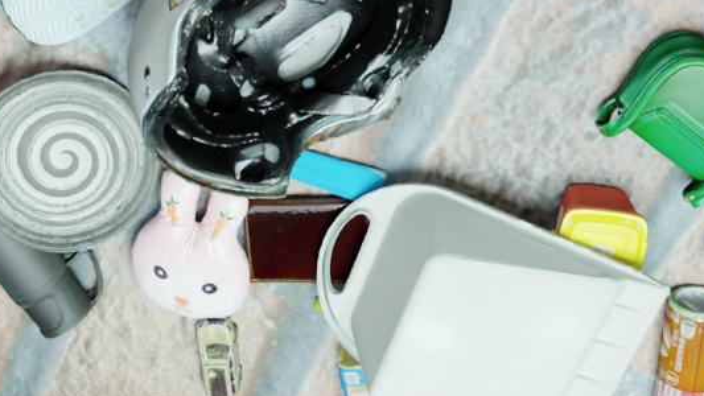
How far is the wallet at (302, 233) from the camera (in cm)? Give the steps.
Edges: (245, 233), (366, 233)
Real size ≈ 11.5 cm
Apparent size = 366 - 245 = 121 px
Focal length ≈ 1210 px
Depth = focal length · real size / apparent size = 1210 · 11.5 / 121 = 115.0 cm
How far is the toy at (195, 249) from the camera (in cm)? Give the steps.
Edges: (188, 180), (189, 318)
Real size ≈ 13.1 cm
Apparent size = √((189 - 188)² + (318 - 180)²) = 138 px
Depth = focal length · real size / apparent size = 1210 · 13.1 / 138 = 114.9 cm
